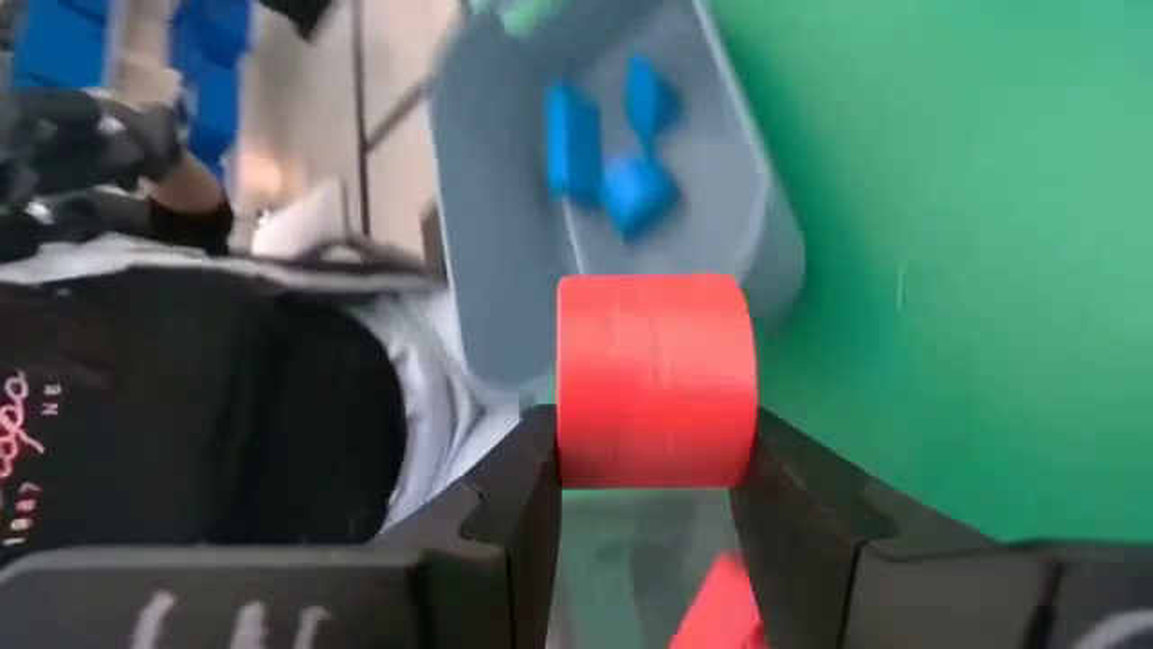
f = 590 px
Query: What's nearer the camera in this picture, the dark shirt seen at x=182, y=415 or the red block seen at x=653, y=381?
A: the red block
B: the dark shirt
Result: A
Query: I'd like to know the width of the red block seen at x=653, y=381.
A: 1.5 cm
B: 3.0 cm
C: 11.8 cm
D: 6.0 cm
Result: B
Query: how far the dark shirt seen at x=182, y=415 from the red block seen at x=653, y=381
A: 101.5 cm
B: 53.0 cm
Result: B
